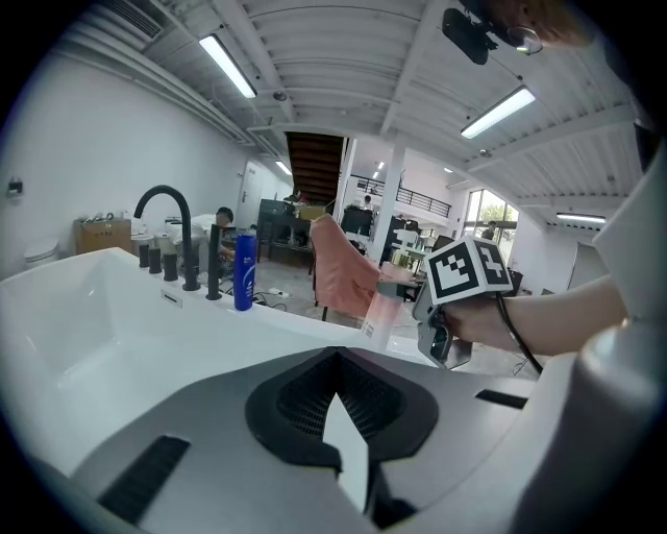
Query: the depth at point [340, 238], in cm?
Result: about 90.9 cm
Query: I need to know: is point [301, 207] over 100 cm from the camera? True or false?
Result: true
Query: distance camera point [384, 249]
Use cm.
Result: about 308.2 cm
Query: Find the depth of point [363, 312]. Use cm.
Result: about 109.0 cm
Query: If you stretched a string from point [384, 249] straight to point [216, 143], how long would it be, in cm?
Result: about 441.8 cm
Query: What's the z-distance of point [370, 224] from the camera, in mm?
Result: about 3088 mm
